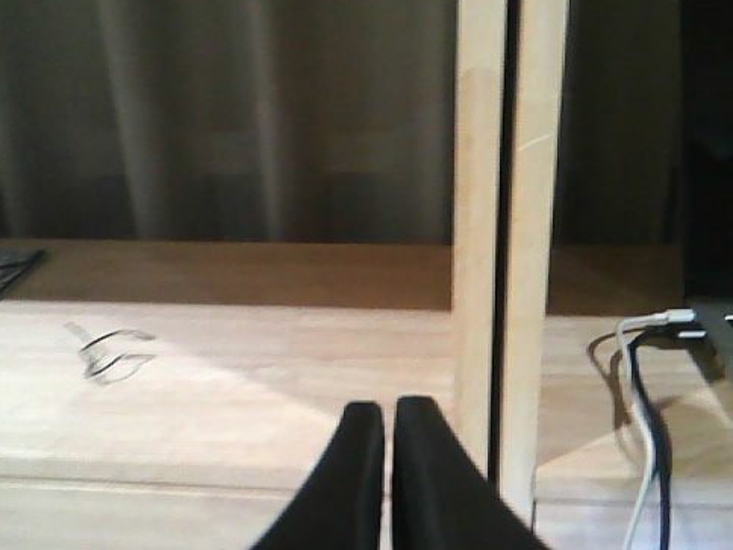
Looking through the camera, the spot at pixel (364, 97) is about 69.2 centimetres away.
The picture puts the spot at pixel (303, 502) at a depth of 8.8 centimetres.
Relative to the camera, the spot at pixel (514, 193) sits at a depth of 32.5 centimetres.
From the spot at pixel (364, 97) to the spot at pixel (514, 193) it is 39.5 centimetres.
